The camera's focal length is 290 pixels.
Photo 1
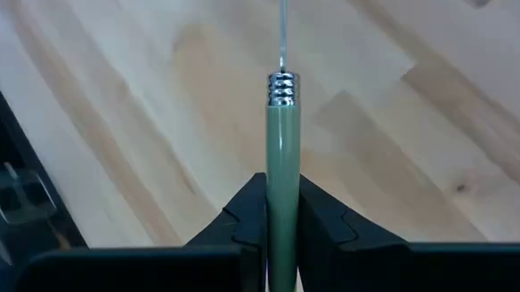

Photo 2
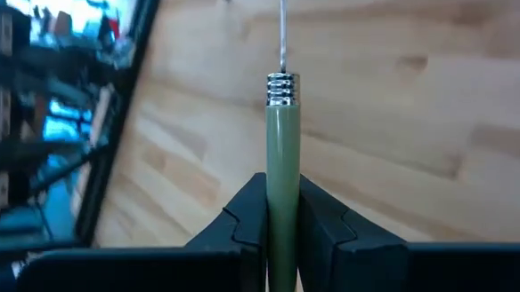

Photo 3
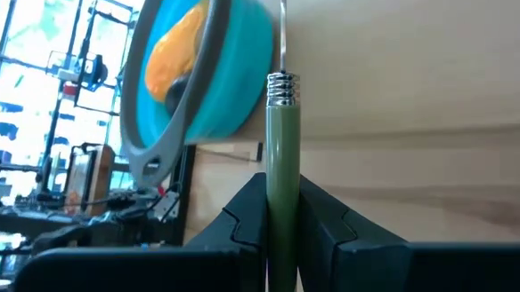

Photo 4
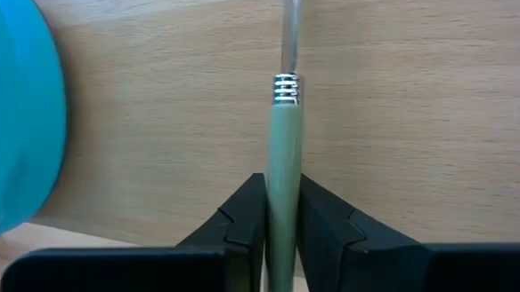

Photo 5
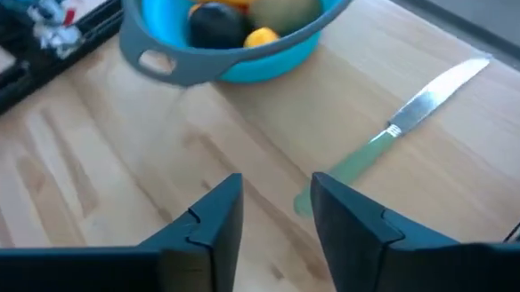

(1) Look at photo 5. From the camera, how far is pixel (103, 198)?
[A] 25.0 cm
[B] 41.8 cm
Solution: B
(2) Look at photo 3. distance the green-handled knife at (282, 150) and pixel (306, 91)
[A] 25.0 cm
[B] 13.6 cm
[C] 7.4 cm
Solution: B
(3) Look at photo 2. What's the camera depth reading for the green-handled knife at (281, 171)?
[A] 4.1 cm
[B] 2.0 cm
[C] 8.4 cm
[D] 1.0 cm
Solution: C
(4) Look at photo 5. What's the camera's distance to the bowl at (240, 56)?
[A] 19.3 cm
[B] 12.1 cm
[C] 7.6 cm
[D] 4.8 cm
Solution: A
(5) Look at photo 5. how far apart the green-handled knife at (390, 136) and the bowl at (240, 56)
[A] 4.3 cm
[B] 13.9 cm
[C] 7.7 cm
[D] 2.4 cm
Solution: B
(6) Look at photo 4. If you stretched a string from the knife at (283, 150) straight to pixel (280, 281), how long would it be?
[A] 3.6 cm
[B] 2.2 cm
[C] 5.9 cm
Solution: A
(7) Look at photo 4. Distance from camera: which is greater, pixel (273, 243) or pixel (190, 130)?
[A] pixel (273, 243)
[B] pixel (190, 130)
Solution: B
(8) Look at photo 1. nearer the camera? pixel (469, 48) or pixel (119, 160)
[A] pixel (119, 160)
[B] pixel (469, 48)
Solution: B
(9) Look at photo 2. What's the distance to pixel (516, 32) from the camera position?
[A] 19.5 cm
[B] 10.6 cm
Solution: A
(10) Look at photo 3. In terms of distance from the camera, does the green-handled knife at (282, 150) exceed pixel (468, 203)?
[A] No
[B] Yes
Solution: A
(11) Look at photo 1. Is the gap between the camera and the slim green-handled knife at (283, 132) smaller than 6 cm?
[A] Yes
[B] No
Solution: B
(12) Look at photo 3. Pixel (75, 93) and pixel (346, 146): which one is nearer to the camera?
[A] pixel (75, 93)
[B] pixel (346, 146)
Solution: B
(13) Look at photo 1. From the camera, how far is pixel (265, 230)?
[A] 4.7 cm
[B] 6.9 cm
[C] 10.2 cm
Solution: B
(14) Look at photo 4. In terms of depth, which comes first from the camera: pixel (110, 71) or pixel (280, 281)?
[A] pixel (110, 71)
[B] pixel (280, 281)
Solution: B
